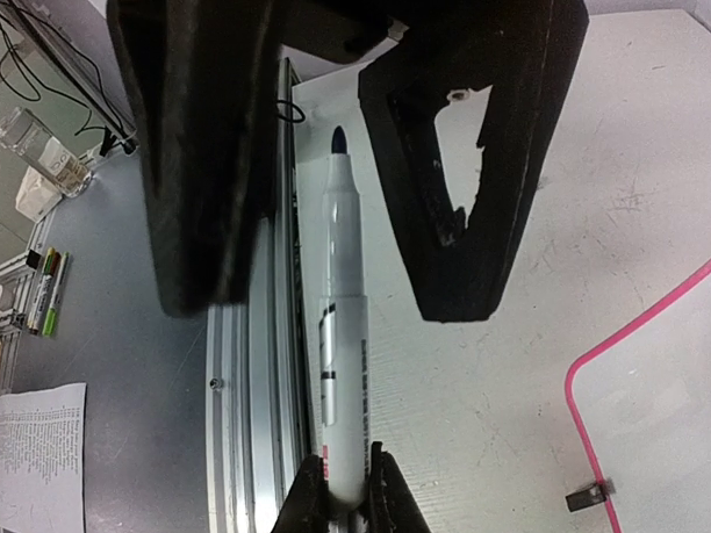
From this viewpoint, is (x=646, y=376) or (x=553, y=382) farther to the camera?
(x=553, y=382)

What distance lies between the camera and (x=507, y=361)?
0.301m

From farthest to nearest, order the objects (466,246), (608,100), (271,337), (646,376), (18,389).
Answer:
(18,389)
(608,100)
(271,337)
(646,376)
(466,246)

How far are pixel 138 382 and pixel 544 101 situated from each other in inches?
17.84

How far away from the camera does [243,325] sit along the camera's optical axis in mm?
377

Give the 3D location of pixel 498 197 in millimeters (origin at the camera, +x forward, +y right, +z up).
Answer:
(68, 26, 12)

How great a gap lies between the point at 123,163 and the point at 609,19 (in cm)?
85.1

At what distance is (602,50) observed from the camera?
1.429 ft

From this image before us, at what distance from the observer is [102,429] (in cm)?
37.3

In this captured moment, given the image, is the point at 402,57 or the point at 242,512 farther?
the point at 242,512

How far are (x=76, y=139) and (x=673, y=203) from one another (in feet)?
2.929

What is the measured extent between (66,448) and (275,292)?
0.348m

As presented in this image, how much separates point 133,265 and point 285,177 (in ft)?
0.772

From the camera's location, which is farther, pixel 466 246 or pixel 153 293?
pixel 153 293

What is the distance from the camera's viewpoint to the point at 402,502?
0.227 feet

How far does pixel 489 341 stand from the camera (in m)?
0.313

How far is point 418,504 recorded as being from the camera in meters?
0.267

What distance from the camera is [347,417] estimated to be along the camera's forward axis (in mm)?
74

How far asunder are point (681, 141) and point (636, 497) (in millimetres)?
382

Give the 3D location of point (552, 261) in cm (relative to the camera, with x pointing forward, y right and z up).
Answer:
(32.8, 17.5, 0.4)

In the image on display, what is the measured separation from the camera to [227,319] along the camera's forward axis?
381 millimetres

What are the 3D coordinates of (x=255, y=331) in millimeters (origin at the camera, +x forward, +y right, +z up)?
(371, -96, -62)

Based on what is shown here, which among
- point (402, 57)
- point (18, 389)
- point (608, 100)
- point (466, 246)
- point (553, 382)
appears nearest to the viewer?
point (466, 246)
